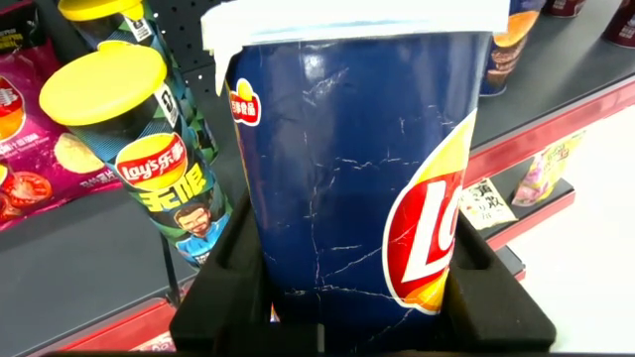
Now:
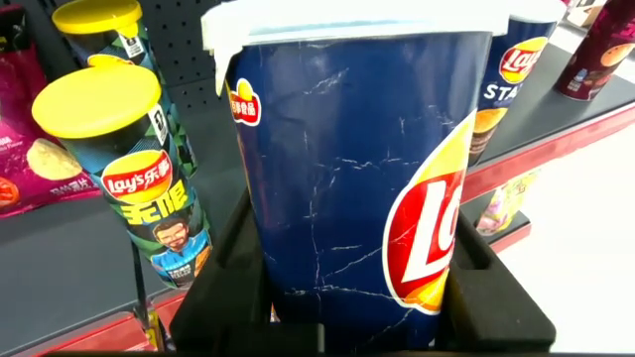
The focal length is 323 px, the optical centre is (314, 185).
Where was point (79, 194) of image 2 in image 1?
[107, 186]
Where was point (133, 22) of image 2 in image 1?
[138, 3]
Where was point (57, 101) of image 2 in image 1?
[62, 89]
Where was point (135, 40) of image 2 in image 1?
[142, 22]
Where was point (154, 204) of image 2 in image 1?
[172, 190]
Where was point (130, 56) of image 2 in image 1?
[138, 39]
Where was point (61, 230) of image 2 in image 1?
[93, 221]
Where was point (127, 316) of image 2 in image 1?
[160, 302]
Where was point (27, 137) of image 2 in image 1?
[52, 132]
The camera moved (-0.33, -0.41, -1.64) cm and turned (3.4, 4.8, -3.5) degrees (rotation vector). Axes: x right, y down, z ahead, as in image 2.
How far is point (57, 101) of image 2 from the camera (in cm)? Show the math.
Match in image 1: (62, 89)
Lens distortion: small
Without the rotation = (62, 89) rotated by (-3.4, -4.8, 3.5) degrees = (27, 87)
Disparity in x = 27 - 57 = -30 px
Pixels from centre = 27 - 314 = -287 px
Depth = (focal length · move right - pixels from centre · move ahead) / disparity = (323 · (-0.33) - (-287) · (-1.64)) / (-30) = (-106.59 - 470.68) / (-30) = -577.27 / (-30) = 19.2 cm
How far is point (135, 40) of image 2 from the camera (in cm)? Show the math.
Match in image 1: (142, 22)
Lens distortion: small
Without the rotation = (142, 22) rotated by (-3.4, -4.8, 3.5) degrees = (121, 27)
Disparity in x = 121 - 135 = -14 px
Pixels from centre = 121 - 314 = -193 px
Depth = (focal length · move right - pixels from centre · move ahead) / disparity = (323 · (-0.33) - (-193) · (-1.64)) / (-14) = (-106.59 - 316.52) / (-14) = -423.11 / (-14) = 30.2 cm
